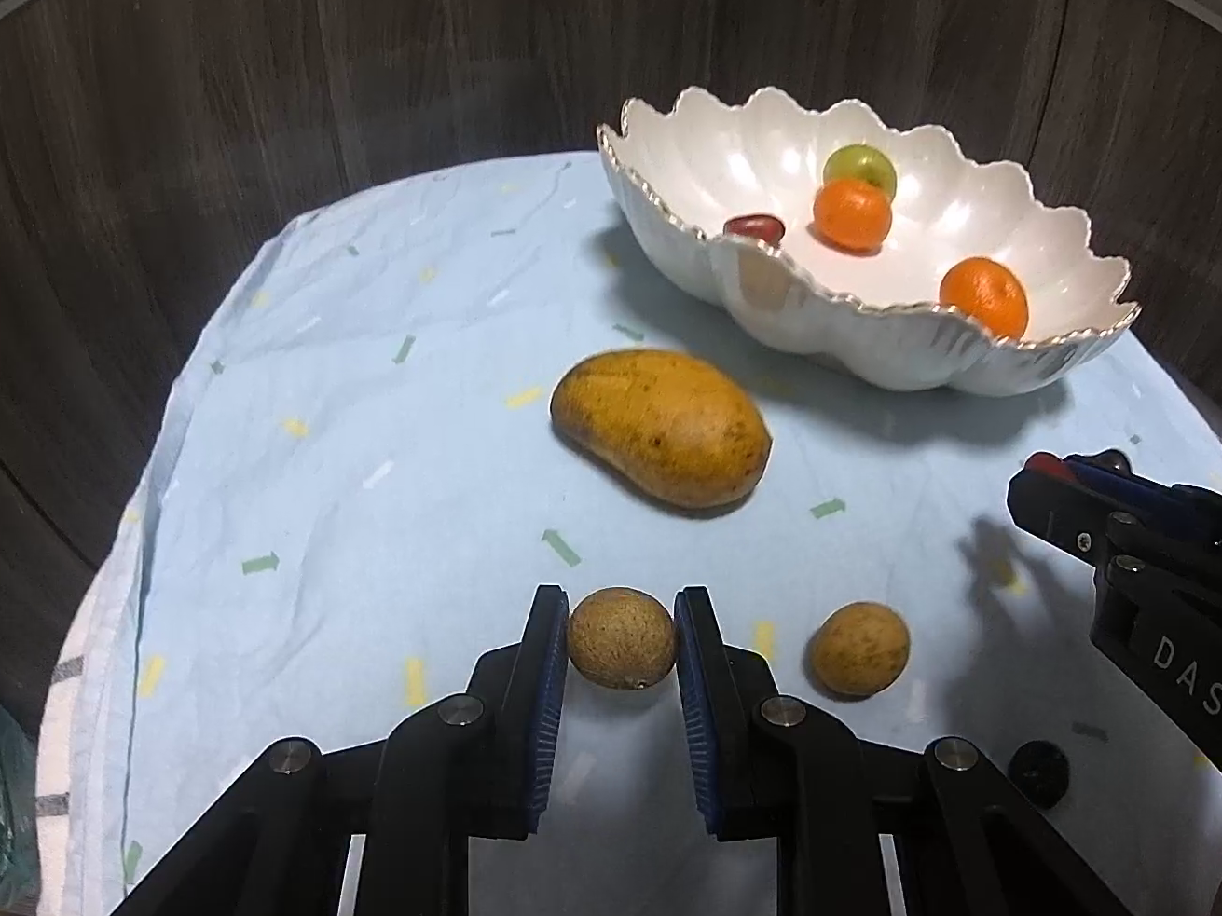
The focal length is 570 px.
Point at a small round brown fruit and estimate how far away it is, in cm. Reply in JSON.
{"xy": [620, 636], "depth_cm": 10.6}
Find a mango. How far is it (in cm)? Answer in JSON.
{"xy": [660, 425], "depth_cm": 16.6}
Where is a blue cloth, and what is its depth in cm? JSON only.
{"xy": [349, 478], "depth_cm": 18.4}
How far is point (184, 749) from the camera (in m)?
0.114
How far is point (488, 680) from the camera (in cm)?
8.7
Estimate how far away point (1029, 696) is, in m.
0.132
